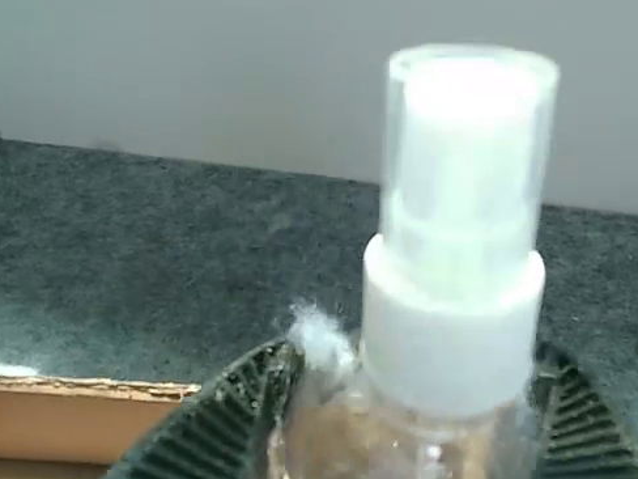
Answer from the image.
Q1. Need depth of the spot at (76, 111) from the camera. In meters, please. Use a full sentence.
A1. Measured from the camera, the spot at (76, 111) is 0.282 m away.

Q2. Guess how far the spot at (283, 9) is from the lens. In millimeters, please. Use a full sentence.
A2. Measured from the camera, the spot at (283, 9) is 224 mm away.

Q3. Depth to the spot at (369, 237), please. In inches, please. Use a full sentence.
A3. From the lens, the spot at (369, 237) is about 9.6 in away.

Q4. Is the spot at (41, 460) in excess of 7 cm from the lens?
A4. yes

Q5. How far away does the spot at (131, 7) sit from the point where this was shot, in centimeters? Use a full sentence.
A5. The spot at (131, 7) has a depth from the camera of 23.8 cm.

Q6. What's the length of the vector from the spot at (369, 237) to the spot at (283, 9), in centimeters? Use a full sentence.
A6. A straight line from the spot at (369, 237) to the spot at (283, 9) would be 9.4 cm long.

